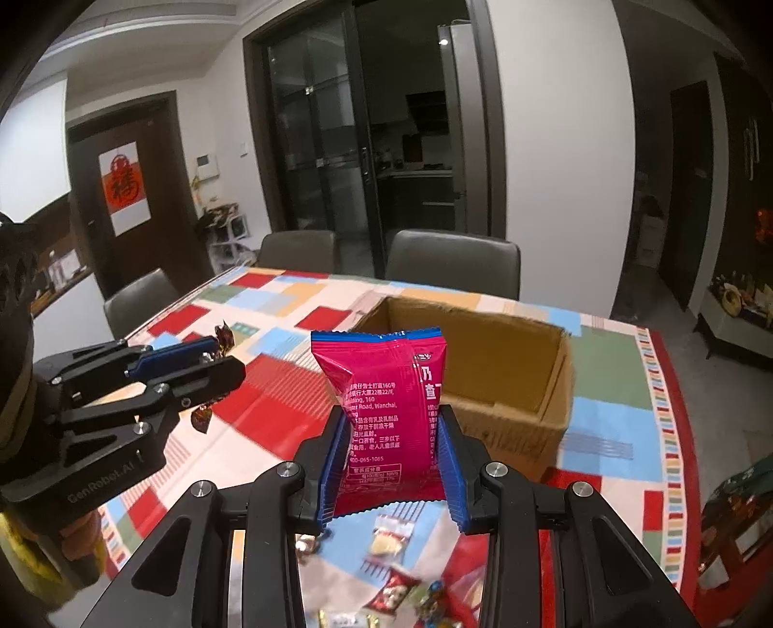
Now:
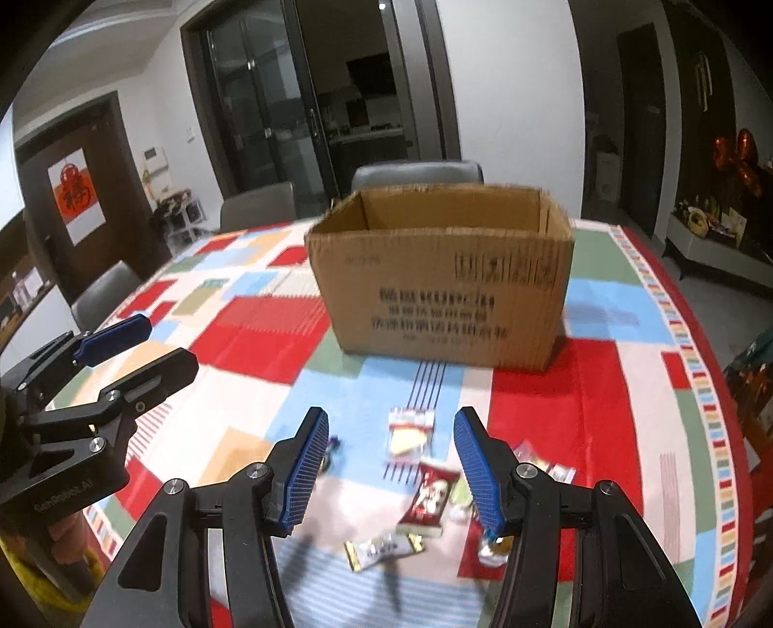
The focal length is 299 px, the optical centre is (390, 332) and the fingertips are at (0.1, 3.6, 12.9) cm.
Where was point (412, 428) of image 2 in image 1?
[391, 536]
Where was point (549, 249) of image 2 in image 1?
[539, 434]
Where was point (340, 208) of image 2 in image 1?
[366, 314]
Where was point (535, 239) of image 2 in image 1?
[527, 424]
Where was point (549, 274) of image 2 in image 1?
[535, 450]
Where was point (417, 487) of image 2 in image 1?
[383, 585]
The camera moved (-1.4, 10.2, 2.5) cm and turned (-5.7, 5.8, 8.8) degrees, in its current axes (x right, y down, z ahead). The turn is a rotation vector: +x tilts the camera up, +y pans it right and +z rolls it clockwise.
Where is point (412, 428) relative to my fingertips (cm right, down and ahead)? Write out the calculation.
In image 1: (391, 536)
Lens distortion: too large to triangulate
Depth ≈ 25.7 cm
Right of the camera ≈ 1.9 cm
Down from the camera ≈ 8.6 cm
From the fingertips = (right, down, depth) - fingertips = (1.9, 8.6, 25.7) - (0.1, 3.6, 12.9) = (1.8, 5.0, 12.8) cm
Between the fingers? no
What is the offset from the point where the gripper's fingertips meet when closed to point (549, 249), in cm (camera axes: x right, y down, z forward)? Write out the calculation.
In image 1: (539, 434)
Lens distortion: too large to triangulate
Depth ≈ 19.1 cm
Right of the camera ≈ 11.6 cm
Down from the camera ≈ -6.1 cm
From the fingertips = (right, down, depth) - fingertips = (11.6, -6.1, 19.1) - (0.1, 3.6, 12.9) = (11.5, -9.7, 6.2) cm
Between the fingers? no
